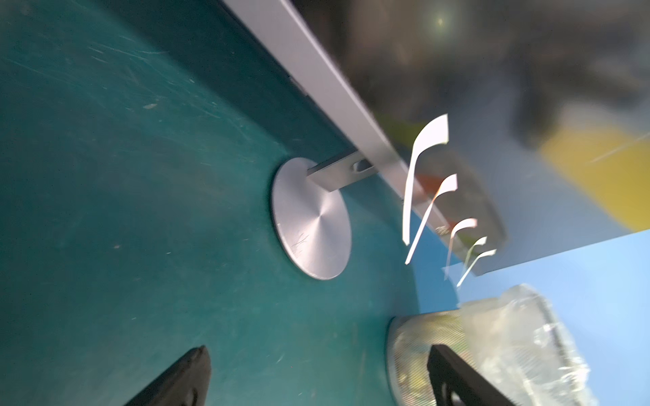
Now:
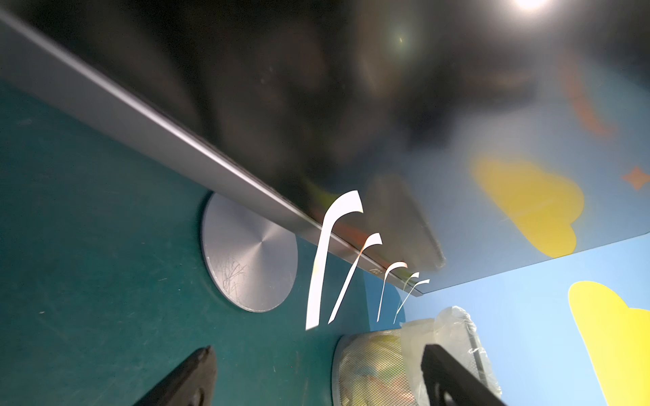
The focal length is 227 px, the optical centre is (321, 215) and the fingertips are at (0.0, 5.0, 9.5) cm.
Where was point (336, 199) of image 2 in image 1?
[423, 127]
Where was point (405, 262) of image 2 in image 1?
[474, 219]
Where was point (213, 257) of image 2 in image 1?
[282, 225]
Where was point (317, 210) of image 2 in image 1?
[402, 140]
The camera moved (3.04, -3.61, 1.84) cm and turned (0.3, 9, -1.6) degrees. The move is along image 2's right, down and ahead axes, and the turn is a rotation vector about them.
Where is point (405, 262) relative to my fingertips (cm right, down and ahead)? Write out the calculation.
Same point in image 1: (474, 219)
Lens distortion: small, but non-square pixels can throw off triangulation
Estimated depth: about 23.9 cm
Right of the camera: about 8.8 cm
Down from the camera: about 4.6 cm
Offset = (right, down, depth) - fingertips = (8.8, 4.6, 23.9) - (0.0, 5.0, 9.5) = (8.8, -0.4, 14.4) cm
Between the fingers? no
